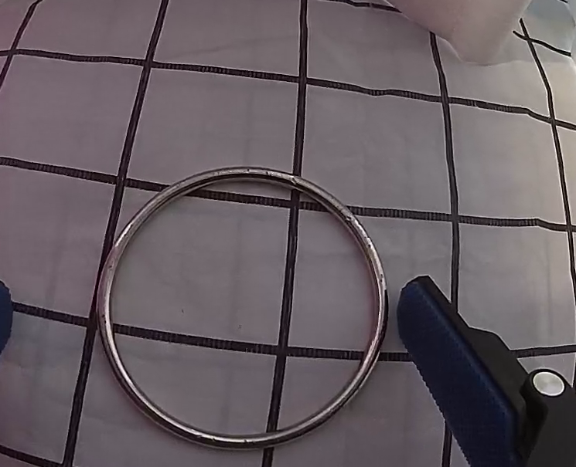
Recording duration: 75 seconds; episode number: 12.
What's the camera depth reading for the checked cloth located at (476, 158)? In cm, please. 14
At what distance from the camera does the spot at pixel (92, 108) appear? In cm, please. 12
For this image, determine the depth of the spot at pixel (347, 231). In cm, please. 13
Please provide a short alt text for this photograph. A silver-coloured metal ring lies on a pale checked cloth, with part of a blue and black gripper visible at the right.
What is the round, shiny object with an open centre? It is a silver-coloured metal ring.
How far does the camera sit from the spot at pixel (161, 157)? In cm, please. 12
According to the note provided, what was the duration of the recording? 75 seconds
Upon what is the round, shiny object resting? It is resting on a pale cloth with a grid of dark lines.
